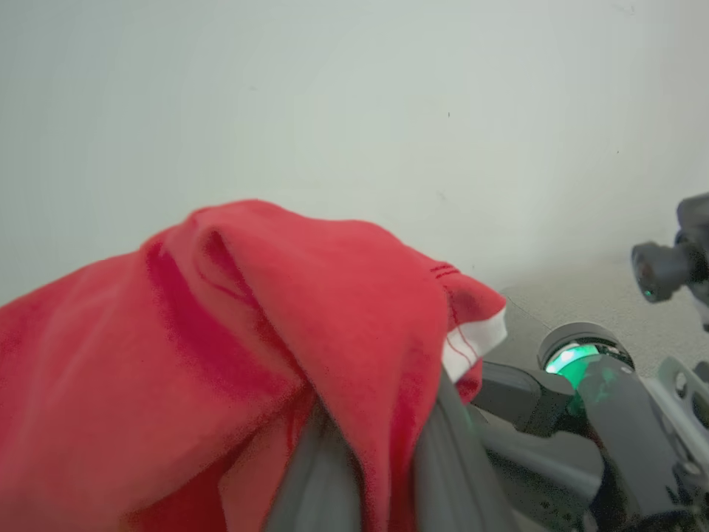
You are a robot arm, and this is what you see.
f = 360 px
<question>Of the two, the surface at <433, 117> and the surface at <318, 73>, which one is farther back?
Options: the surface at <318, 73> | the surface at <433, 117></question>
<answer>the surface at <433, 117></answer>
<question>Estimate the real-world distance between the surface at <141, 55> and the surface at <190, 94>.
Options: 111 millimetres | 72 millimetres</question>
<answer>72 millimetres</answer>
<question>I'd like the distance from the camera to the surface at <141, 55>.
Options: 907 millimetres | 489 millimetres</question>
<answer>489 millimetres</answer>
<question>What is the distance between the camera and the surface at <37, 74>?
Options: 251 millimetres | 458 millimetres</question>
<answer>458 millimetres</answer>
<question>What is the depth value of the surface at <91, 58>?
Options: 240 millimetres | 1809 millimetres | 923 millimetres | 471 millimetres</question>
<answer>471 millimetres</answer>
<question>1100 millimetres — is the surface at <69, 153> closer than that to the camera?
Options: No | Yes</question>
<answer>Yes</answer>
